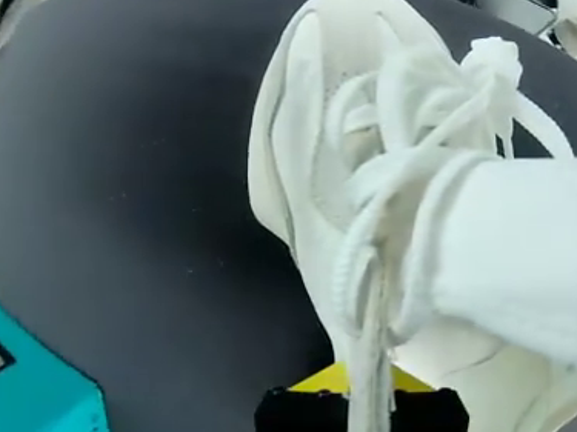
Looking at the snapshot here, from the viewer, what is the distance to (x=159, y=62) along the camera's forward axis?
23.7 centimetres

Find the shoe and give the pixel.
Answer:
(477, 189)

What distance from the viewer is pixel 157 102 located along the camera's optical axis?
0.774 feet

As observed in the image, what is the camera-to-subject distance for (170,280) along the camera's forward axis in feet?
0.769

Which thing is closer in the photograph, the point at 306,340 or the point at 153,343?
the point at 306,340

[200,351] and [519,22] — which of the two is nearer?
[200,351]

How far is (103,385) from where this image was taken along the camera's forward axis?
0.839 ft

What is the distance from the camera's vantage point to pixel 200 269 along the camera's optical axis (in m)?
0.229

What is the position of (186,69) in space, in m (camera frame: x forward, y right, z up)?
(0.231, -0.085, 0.115)

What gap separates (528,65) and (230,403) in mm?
362

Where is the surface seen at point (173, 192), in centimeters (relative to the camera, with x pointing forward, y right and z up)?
(23.2, -8.7, 1.8)

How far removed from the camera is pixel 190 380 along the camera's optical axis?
0.235 m

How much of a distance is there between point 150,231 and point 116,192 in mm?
49

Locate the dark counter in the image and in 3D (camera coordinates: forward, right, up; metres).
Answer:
(122, 160), at (0.242, -0.140, 0.047)

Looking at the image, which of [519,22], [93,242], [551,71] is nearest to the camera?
[551,71]

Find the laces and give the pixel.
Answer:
[397,143]

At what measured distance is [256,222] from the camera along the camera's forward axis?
22.0 centimetres

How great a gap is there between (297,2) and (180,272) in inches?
8.80

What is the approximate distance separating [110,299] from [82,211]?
0.265 feet

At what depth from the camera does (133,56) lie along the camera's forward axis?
24.3cm
